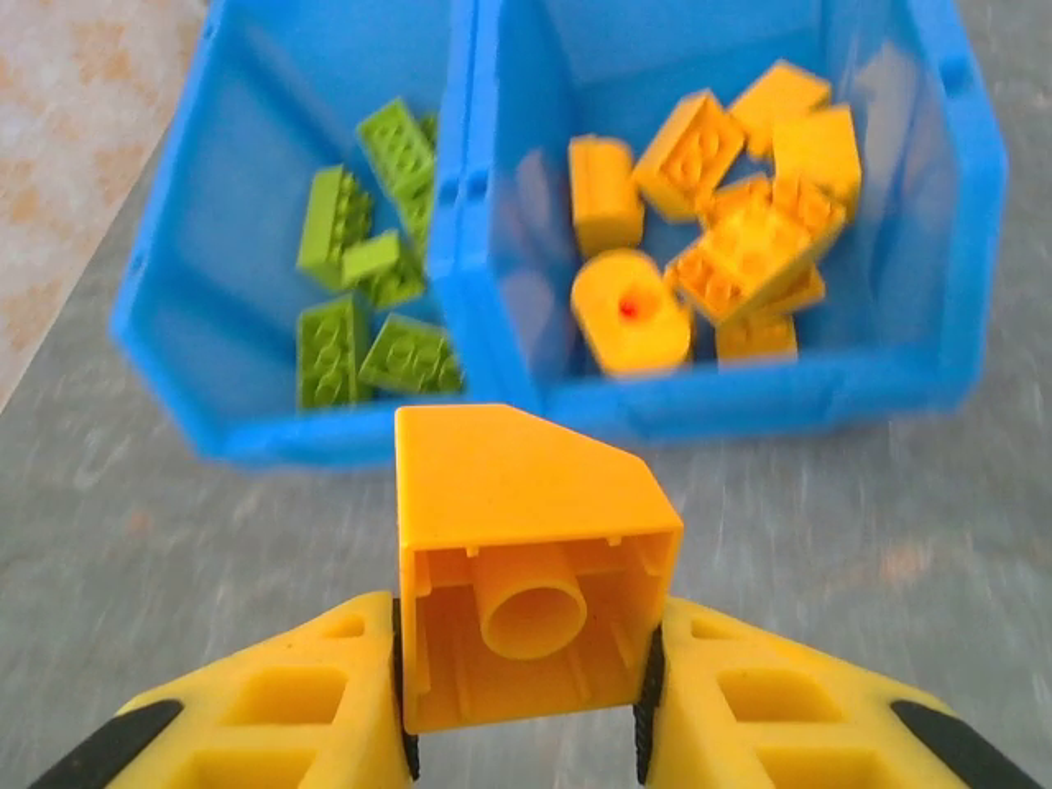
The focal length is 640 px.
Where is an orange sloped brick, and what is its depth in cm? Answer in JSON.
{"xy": [523, 492], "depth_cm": 8.0}
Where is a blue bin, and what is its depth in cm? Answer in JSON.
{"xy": [982, 214], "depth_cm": 16.8}
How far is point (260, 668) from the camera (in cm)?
6.9
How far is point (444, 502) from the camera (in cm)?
7.7
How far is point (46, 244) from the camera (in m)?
0.517
